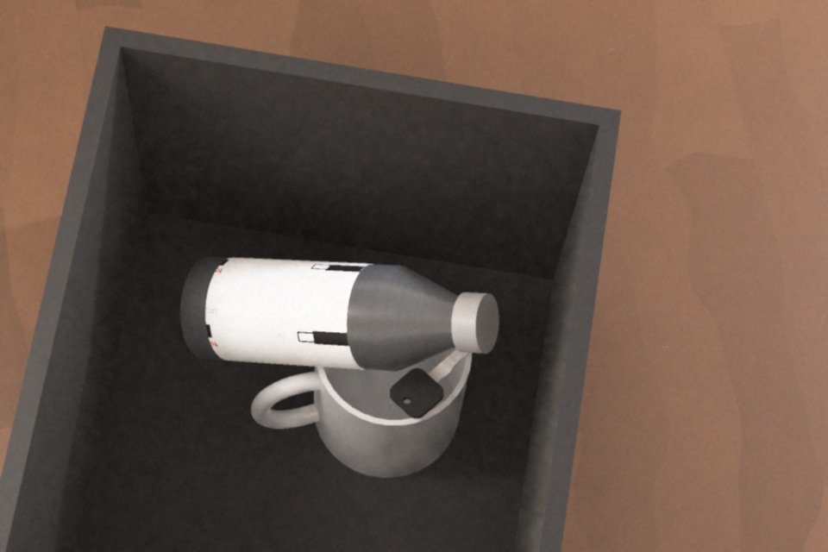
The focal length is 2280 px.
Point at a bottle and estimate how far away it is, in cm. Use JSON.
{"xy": [329, 314], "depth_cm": 114.2}
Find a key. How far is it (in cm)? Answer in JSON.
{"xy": [423, 386], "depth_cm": 118.9}
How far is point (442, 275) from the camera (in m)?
1.326
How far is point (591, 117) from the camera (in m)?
1.127
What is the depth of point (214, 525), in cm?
126.6
